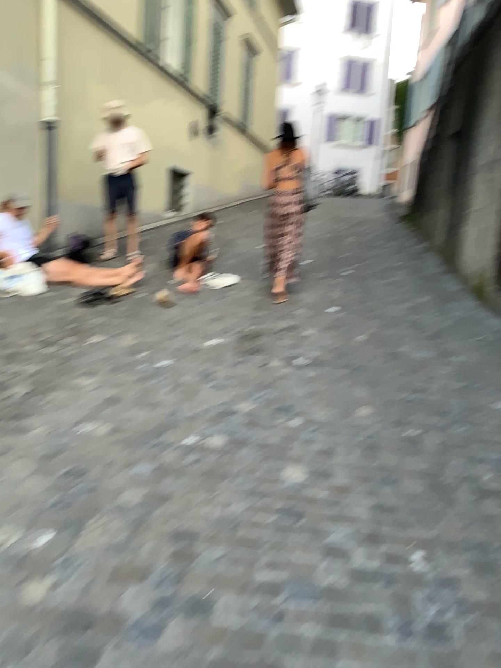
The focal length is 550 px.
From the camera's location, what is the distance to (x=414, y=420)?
3041 mm

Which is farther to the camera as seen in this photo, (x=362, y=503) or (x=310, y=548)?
(x=362, y=503)

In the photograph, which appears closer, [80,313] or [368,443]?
[368,443]

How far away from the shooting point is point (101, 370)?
329 cm

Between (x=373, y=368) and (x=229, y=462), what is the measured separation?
1.72 metres

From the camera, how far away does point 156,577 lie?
1738 mm

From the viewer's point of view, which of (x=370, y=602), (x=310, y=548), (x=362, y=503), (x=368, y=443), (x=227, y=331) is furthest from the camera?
(x=227, y=331)

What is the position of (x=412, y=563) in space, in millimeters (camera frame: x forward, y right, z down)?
(1924, 565, 822)

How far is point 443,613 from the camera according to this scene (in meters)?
1.69

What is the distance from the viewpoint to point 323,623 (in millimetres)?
1626

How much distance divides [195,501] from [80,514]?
0.42 meters

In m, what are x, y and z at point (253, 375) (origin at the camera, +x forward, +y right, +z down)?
(3.46, 0.02, 0.31)

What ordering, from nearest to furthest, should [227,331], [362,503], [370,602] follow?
[370,602] → [362,503] → [227,331]

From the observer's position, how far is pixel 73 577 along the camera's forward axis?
1.70 meters

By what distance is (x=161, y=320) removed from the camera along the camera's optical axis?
428cm

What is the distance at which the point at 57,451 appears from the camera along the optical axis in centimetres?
239

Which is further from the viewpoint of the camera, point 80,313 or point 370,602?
point 80,313

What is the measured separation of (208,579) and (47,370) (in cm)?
188

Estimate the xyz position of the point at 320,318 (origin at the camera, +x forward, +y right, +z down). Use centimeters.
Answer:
(494, 64, -7)

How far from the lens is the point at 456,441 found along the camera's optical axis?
110 inches

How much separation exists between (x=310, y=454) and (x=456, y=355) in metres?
1.92

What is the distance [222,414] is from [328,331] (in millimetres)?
1930

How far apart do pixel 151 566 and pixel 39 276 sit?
3.70 metres
